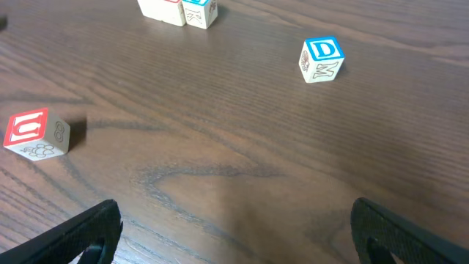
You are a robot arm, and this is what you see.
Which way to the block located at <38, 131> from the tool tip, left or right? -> Left
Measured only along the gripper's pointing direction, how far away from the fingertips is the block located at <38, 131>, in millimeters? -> About 96 millimeters
